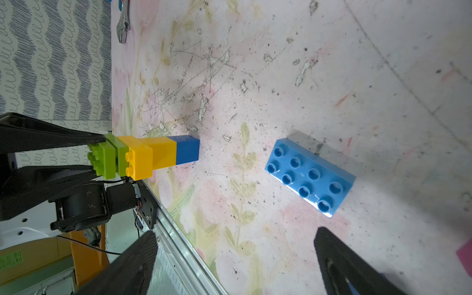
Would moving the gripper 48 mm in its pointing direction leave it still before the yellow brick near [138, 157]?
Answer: Yes.
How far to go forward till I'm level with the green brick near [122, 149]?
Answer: 9.2 cm or so.
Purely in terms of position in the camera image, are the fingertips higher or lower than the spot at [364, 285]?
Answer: The fingertips are higher in the camera image.
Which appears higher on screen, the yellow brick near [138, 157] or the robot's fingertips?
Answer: The yellow brick near [138, 157] is higher in the image.
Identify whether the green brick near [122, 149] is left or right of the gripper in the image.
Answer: The answer is left.
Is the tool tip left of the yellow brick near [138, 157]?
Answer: No.
